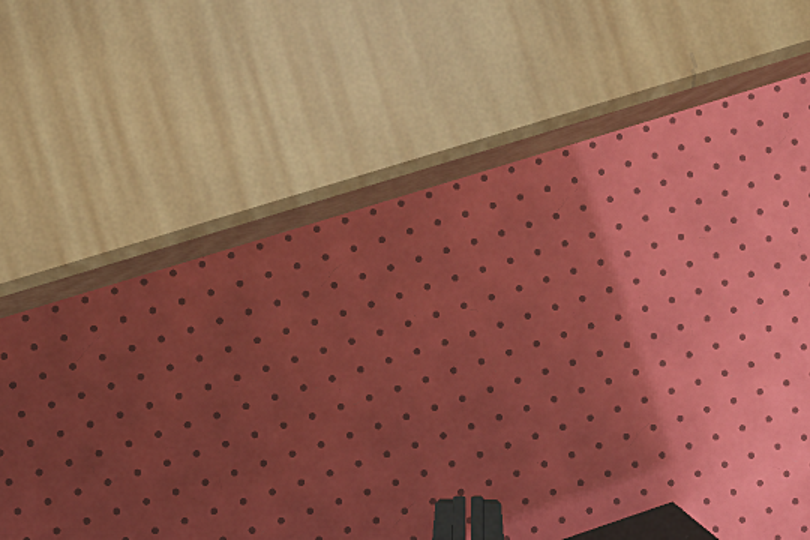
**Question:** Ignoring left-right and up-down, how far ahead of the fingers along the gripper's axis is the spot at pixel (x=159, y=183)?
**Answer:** 4.2 centimetres in the pointing direction.

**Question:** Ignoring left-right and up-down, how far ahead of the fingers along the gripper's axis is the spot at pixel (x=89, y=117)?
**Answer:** 5.0 centimetres in the pointing direction.

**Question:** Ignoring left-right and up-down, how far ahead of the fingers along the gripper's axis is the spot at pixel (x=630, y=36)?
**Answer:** 6.7 centimetres in the pointing direction.

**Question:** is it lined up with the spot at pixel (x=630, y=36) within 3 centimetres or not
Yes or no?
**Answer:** no

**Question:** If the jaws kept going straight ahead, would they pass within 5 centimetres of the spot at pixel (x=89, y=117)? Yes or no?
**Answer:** no

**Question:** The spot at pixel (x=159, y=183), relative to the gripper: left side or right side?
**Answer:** Left.

